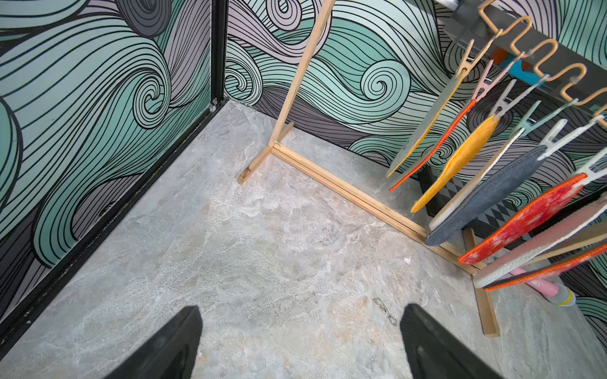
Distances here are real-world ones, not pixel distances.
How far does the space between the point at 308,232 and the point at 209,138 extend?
1.018 ft

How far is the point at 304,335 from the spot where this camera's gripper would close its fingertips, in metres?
0.28

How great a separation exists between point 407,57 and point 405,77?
0.04m

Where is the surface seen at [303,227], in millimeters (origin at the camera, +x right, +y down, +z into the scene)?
(8, 68, 446)

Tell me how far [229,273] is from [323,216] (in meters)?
0.23

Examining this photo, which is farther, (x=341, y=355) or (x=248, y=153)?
(x=248, y=153)

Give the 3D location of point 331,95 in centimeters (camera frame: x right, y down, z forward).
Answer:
(9.4, -27.0, 62.8)

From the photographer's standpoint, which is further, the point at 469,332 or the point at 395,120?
the point at 395,120

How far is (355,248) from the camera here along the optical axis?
1.504 feet

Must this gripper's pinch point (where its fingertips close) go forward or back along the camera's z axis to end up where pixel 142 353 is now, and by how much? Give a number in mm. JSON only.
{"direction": "back", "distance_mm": 28}

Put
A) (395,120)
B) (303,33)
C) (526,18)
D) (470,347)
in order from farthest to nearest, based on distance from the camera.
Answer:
(395,120) > (303,33) > (470,347) > (526,18)

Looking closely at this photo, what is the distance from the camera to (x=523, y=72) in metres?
0.37

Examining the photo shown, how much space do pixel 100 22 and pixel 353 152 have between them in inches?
25.03

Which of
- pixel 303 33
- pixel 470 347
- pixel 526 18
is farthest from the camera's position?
pixel 303 33

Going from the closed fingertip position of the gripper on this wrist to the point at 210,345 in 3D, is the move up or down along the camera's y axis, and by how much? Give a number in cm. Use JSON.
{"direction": "down", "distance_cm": 14.2}

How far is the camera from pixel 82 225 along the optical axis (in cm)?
34.3

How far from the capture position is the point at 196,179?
427mm

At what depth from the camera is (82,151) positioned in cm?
30.4

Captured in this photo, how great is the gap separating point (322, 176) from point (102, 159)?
42.7cm

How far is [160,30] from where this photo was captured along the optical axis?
14.43 inches

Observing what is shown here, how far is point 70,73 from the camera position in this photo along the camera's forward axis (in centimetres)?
25.6

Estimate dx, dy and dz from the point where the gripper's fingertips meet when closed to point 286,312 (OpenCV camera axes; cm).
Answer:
(-2.1, 12.9, 24.6)

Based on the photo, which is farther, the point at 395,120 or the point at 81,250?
the point at 395,120

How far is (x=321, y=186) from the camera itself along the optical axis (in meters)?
0.54

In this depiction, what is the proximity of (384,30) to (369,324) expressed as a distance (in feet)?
1.97

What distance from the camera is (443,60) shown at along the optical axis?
51.9 centimetres

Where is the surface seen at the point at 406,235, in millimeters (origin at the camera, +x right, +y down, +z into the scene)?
(266, 100, 530)
